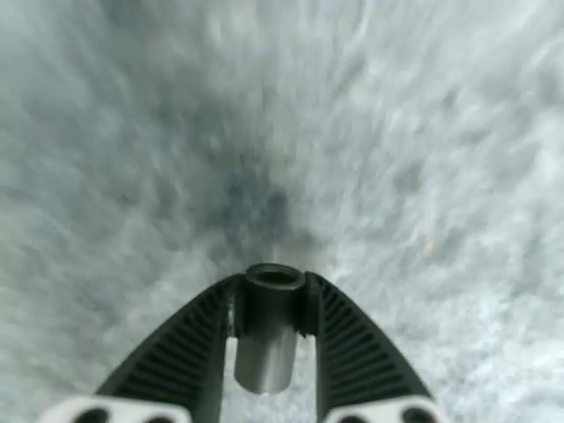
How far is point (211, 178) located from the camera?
0.465 ft

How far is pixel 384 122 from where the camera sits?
131mm

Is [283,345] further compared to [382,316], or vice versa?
[382,316]

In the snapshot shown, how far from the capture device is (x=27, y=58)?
141 millimetres

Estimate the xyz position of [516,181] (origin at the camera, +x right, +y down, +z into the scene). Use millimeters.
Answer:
(73, -10, 129)

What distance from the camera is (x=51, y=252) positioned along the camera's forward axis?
0.512ft

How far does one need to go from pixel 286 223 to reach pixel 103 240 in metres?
0.071

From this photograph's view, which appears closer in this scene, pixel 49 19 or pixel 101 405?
pixel 101 405

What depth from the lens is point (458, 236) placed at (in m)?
0.135

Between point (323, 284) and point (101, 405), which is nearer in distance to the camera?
point (101, 405)

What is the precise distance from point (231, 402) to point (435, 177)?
0.379ft

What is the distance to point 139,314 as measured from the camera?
0.512 feet

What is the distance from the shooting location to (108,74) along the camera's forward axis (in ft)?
0.454

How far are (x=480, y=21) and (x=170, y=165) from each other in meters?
0.111

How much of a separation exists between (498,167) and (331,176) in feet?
0.176

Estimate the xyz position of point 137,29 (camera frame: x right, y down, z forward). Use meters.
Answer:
(-0.052, -0.061, 0.134)

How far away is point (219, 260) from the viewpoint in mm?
148
